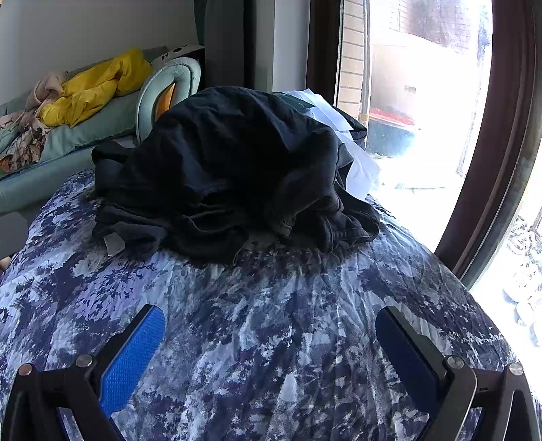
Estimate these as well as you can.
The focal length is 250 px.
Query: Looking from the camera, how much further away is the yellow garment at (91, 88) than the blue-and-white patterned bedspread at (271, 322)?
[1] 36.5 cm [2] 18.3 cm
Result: 1
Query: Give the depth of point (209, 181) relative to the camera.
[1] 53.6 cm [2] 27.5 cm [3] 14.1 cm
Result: 2
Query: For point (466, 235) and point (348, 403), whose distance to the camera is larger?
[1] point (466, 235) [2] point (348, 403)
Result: 1
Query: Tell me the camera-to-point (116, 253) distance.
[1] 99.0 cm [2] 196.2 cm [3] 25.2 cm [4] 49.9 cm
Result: 3
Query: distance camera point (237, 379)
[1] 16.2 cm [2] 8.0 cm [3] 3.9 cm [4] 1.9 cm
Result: 1
